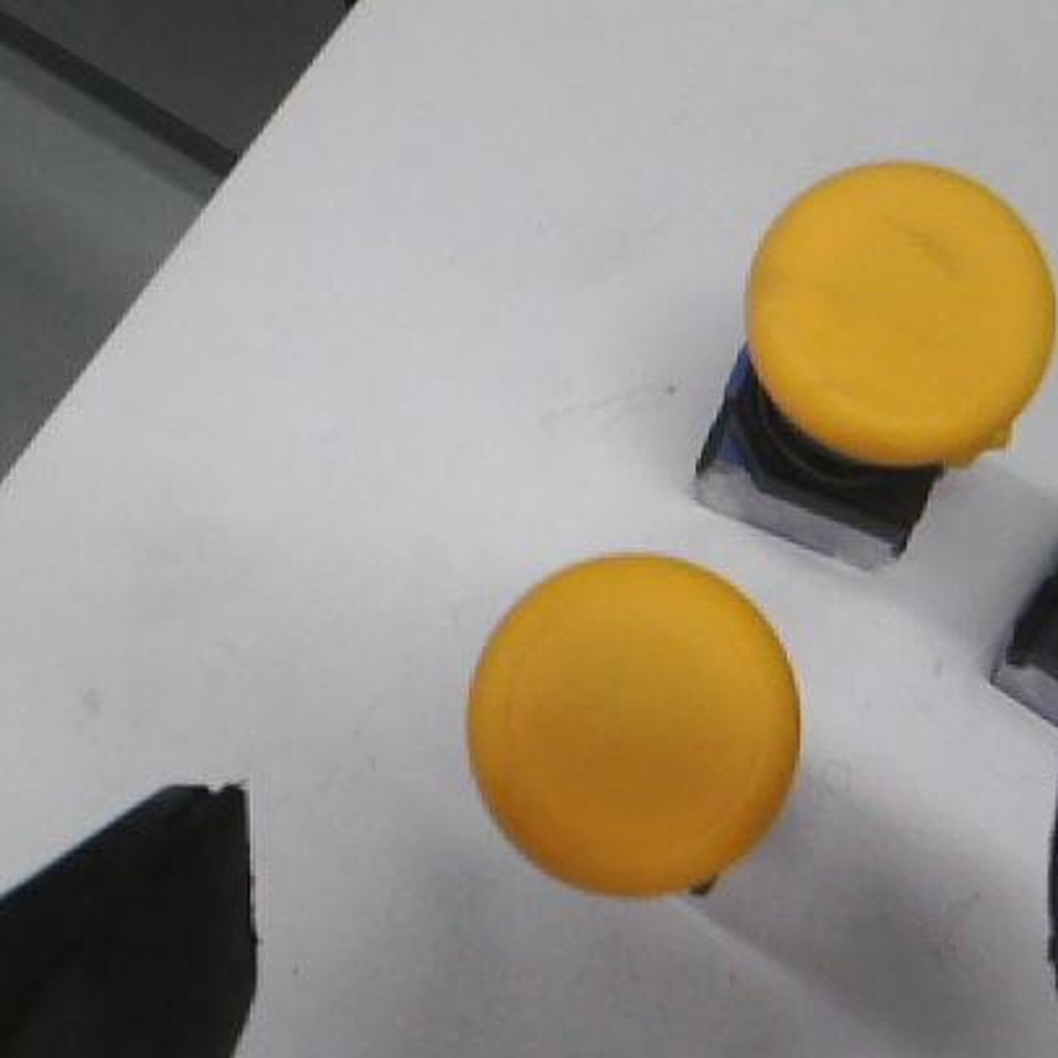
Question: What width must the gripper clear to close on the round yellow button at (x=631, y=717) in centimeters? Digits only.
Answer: 3.7

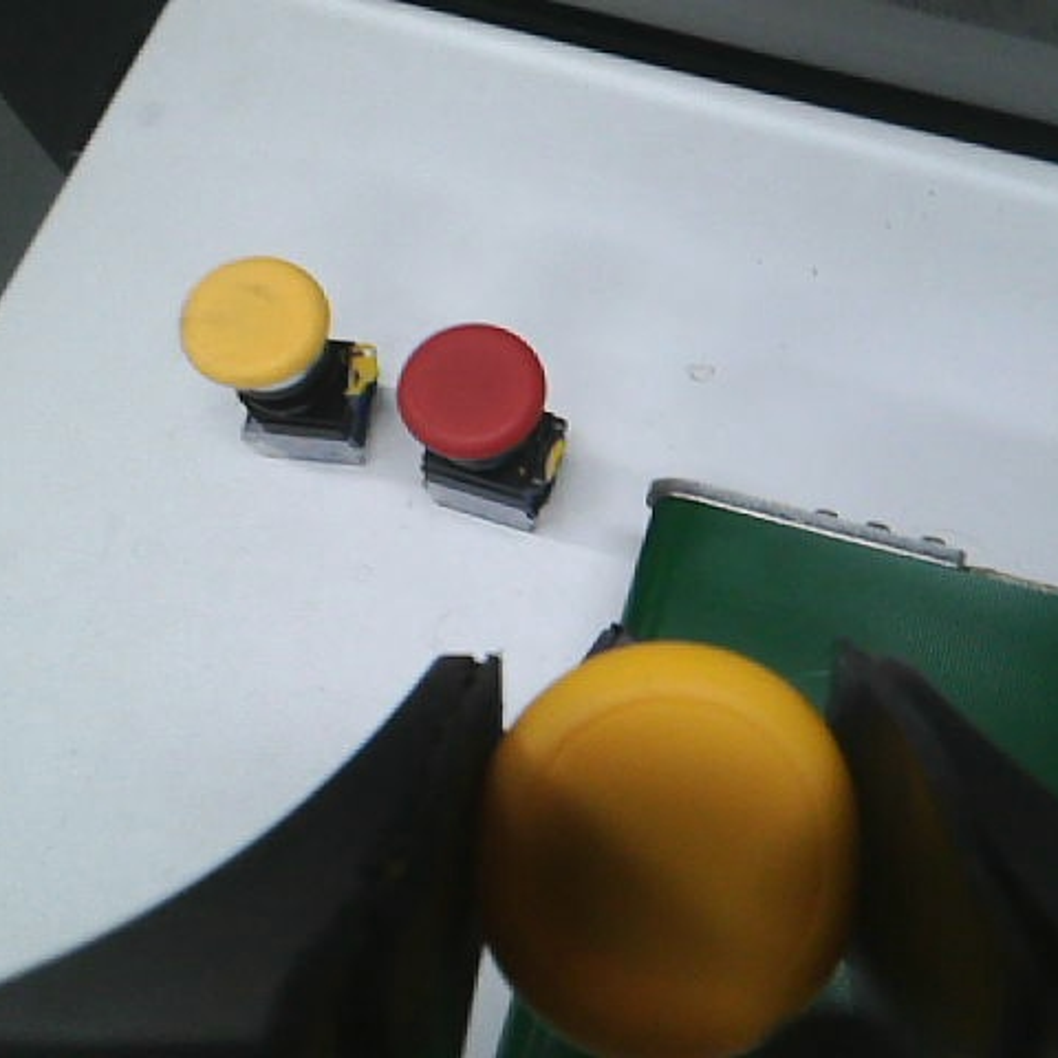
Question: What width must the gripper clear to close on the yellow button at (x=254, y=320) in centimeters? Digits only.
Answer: 3.6

